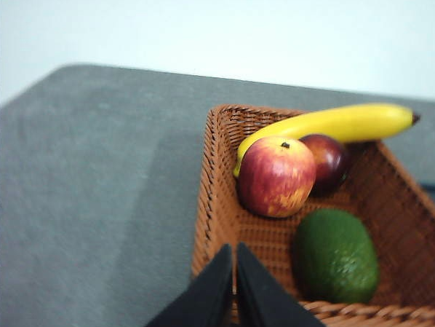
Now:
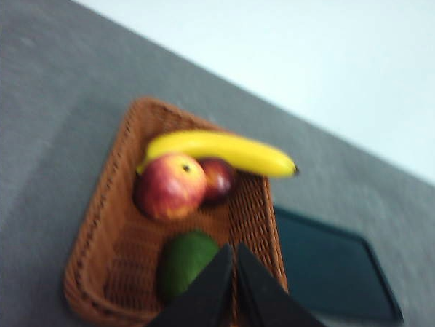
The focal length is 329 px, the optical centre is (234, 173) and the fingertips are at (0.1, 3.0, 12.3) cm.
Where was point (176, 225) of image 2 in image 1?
[295, 218]
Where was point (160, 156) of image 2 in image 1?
[254, 142]
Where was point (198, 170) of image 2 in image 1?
[301, 146]
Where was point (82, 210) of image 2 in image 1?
[191, 225]
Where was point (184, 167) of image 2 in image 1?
[284, 144]
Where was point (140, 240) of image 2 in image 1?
[261, 242]
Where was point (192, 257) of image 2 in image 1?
[332, 232]
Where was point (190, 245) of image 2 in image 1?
[324, 220]
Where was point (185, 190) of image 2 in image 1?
[294, 167]
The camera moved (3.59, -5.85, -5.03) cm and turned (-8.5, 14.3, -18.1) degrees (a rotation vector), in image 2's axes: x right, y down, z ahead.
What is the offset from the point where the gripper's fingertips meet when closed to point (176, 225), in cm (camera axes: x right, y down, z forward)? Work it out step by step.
In image 1: (295, 218)
Lens distortion: small
Corrected for the turn = (295, 218) rotated by (8.5, -14.3, 18.1) degrees = (204, 173)
Disparity in y = 173 − 225 = -52 px
Pixels from centre = 173 − 173 = 0 px
Depth = (focal length × move down − pixels from centre × move ahead) ÷ disparity = (329 × (-5.85) − 0 × (-5.03)) ÷ (-52) = (-1924.65 − 0) ÷ (-52) = -1924.65 ÷ (-52) = 37.0 cm
Right of the camera = (x − centre x) × depth ÷ focal length = (176 − 234) × 37.0 ÷ 329 = -6.5 cm
Down from the camera = (y − centre y) × depth ÷ focal length = (225 − 173) × 37.0 ÷ 329 = 5.8 cm
Offset = (right, down, depth) − fingertips = (-6.5, 5.8, 37.0) − (0.1, 3.0, 12.3) = (-6.6, 2.8, 24.7) cm
Between the fingers? no
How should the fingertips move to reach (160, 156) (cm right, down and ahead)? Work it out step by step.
In image 1: (254, 142)
Lens distortion: small
Corrected for the turn = (254, 142) rotated by (8.5, -14.3, 18.1) degrees = (189, 86)
Disparity in y = 86 − 156 = -70 px
Pixels from centre = 86 − 173 = -87 px
Depth = (focal length × move down − pixels from centre × move ahead) ÷ disparity = (329 × (-5.85) − (-87) × (-5.03)) ÷ (-70) = (-1924.65 − 437.61) ÷ (-70) = -2362.26 ÷ (-70) = 33.7 cm
Right of the camera = (x − centre x) × depth ÷ focal length = (160 − 234) × 33.7 ÷ 329 = -7.6 cm
Down from the camera = (y − centre y) × depth ÷ focal length = (156 − 173) × 33.7 ÷ 329 = -1.7 cm
Offset = (right, down, depth) − fingertips = (-7.6, -1.7, 33.7) − (0.1, 3.0, 12.3) = (-7.7, -4.7, 21.4) cm
Between the fingers? no
